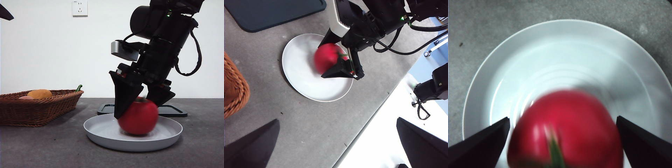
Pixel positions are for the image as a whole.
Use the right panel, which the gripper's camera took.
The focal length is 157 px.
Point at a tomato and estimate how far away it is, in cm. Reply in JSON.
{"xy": [567, 129], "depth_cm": 8.5}
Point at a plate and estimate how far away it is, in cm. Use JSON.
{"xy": [563, 52], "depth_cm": 15.2}
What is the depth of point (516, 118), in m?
0.157
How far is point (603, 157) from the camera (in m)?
0.084
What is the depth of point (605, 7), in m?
0.152
